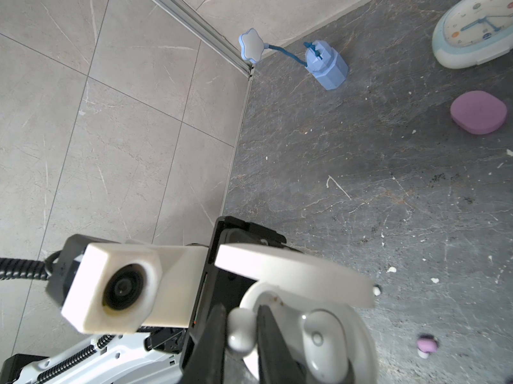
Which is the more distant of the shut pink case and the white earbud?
The shut pink case.
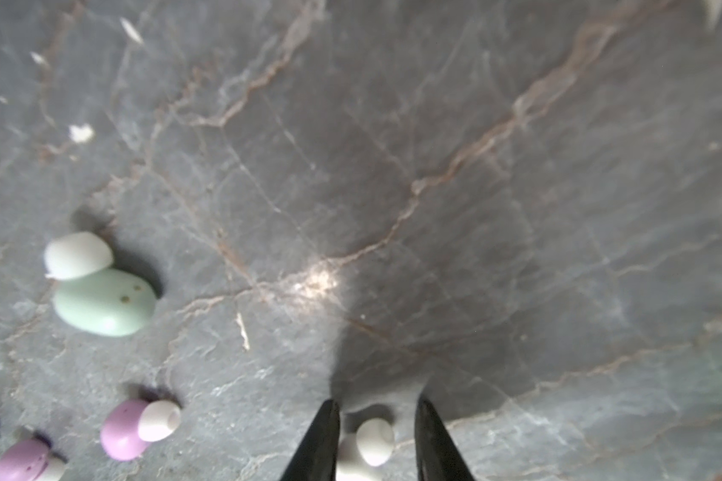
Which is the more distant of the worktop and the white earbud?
The white earbud.
